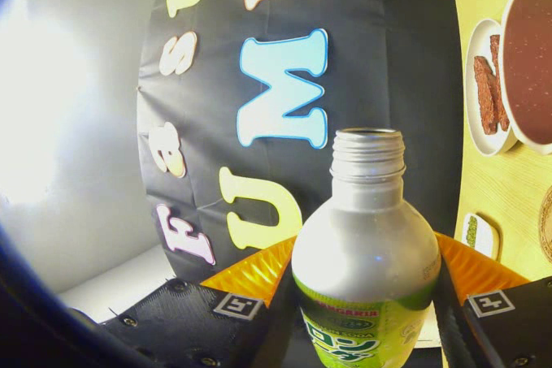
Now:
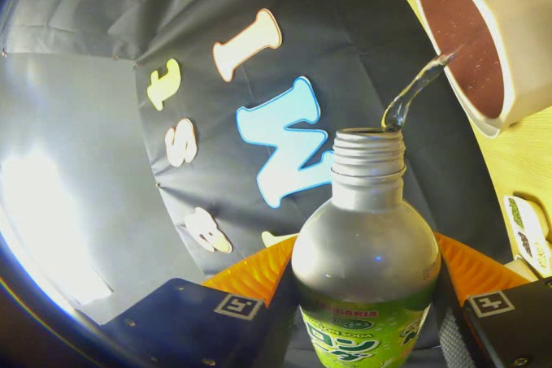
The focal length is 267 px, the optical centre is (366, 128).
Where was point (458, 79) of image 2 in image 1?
[511, 96]
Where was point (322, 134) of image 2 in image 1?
[319, 89]
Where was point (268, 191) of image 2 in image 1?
[244, 127]
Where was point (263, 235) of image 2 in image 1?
[222, 170]
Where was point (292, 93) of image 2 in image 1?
[306, 40]
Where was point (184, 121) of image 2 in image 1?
[190, 34]
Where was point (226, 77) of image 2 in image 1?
[249, 6]
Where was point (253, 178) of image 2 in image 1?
[234, 109]
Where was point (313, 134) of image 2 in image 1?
[310, 86]
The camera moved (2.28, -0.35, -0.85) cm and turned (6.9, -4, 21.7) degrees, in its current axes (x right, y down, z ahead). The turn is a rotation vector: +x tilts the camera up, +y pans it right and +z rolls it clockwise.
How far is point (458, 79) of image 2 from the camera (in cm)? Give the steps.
Same point in image 1: (511, 96)
Lens distortion: too large to triangulate
Depth by eye ~ 11.9 cm
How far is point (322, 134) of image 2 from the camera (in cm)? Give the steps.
Same point in image 1: (319, 89)
Lens distortion: too large to triangulate
Depth by eye ~ 69.2 cm
